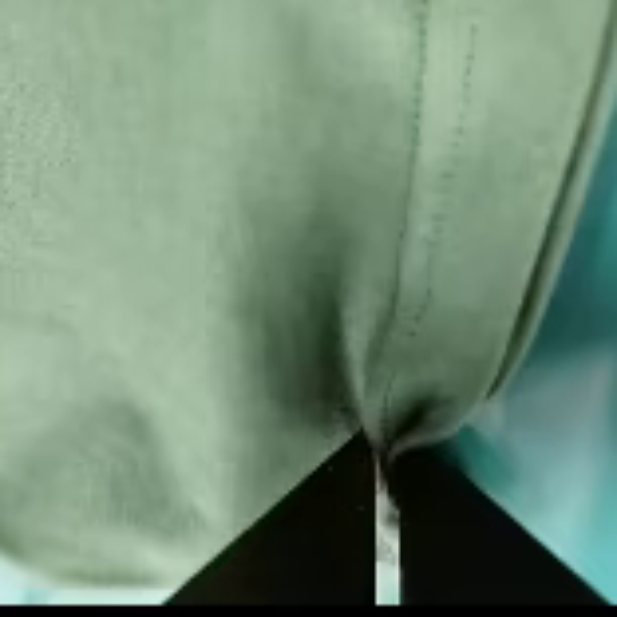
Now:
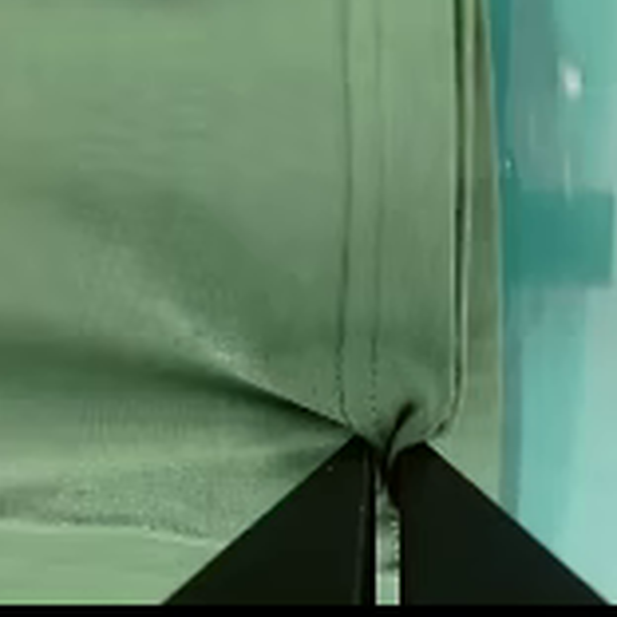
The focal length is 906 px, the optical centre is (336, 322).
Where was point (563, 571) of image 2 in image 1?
on the gripper
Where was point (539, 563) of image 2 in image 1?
on the gripper
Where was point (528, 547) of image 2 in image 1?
on the gripper
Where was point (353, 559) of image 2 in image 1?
on the gripper
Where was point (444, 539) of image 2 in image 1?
on the gripper
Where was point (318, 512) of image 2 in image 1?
on the gripper
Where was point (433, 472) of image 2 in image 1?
on the gripper
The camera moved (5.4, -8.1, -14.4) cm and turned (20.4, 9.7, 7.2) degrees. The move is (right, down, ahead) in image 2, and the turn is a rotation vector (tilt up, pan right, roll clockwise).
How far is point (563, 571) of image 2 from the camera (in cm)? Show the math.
Same point in image 1: it moves with the camera, so can't triangulate
Depth ≈ 11.3 cm
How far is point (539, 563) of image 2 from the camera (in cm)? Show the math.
Same point in image 1: it moves with the camera, so can't triangulate
Depth ≈ 11.5 cm
